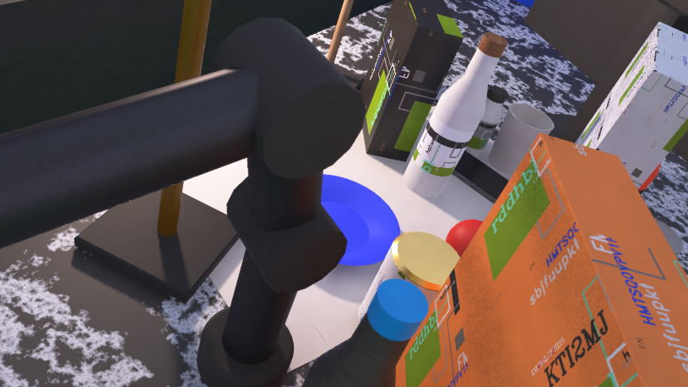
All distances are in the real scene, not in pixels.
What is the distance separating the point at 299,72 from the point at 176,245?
0.343 m

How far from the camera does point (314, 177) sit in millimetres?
341

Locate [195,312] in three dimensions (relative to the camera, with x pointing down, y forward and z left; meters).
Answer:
(0.114, 0.534, 0.143)

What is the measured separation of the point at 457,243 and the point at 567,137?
1.577ft

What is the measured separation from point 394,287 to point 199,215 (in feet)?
1.156

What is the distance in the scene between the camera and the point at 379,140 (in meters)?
0.812

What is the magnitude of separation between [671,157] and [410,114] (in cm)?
67.7

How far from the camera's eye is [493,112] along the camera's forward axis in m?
0.863

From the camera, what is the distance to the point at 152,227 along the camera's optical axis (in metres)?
0.577

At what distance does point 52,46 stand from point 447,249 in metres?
0.574

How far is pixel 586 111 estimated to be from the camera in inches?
38.93

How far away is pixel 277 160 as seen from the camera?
295mm

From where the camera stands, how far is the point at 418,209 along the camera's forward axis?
761 mm

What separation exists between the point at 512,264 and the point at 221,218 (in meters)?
0.360

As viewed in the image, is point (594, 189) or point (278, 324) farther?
point (278, 324)

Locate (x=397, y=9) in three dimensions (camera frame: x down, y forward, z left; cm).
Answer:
(-26.4, 80.7, -7.6)

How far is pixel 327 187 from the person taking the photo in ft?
2.355

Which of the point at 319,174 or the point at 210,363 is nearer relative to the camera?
the point at 319,174

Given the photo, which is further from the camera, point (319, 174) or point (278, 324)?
point (278, 324)

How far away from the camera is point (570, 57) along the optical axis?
1.050m

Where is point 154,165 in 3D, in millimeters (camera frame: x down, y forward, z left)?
(-13, 261, 89)
